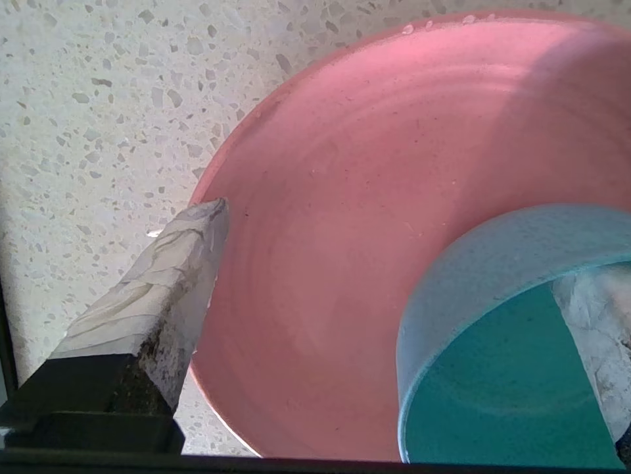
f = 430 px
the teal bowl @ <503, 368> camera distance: 0.161 metres
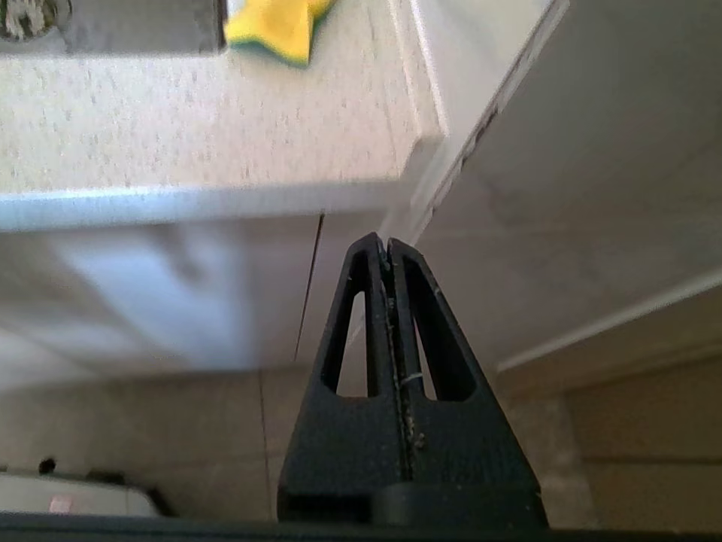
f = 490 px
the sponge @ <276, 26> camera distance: 0.319 metres
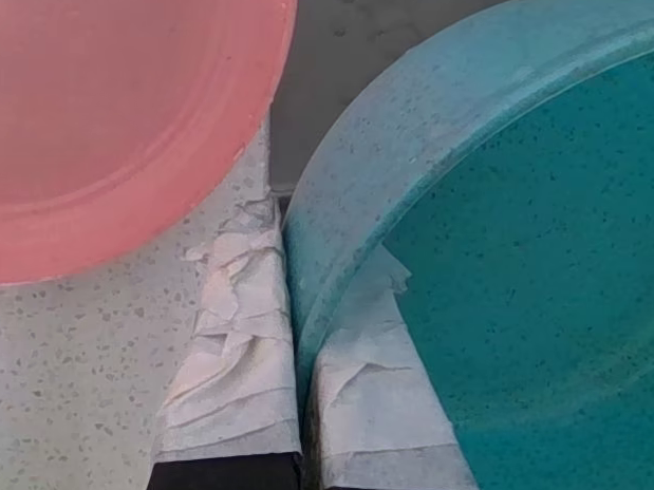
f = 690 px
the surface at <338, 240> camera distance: 0.105 metres
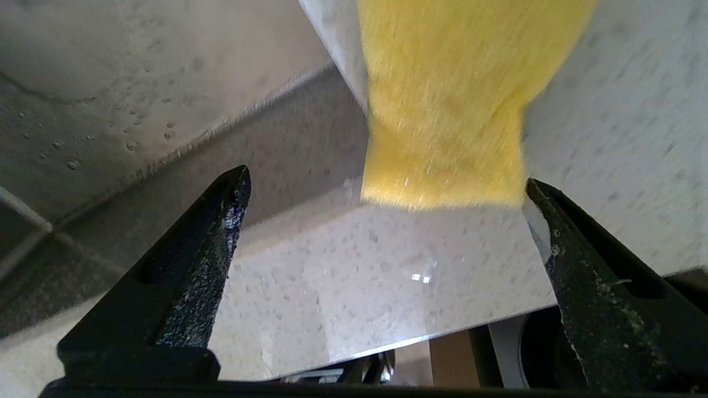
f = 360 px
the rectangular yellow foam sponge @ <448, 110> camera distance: 0.112 metres
